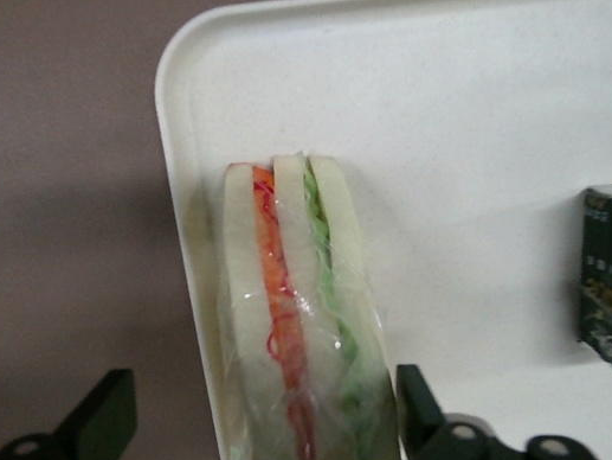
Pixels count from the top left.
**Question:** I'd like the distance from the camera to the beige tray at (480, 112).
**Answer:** about 19.5 centimeters

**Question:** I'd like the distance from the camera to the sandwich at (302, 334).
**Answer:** about 13.8 centimeters

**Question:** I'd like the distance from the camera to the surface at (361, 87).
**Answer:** about 19.6 centimeters

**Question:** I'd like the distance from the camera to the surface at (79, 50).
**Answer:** about 20.0 centimeters

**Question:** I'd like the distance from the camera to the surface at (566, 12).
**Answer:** about 18.6 centimeters

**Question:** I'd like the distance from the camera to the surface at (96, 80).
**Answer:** about 20.2 centimeters

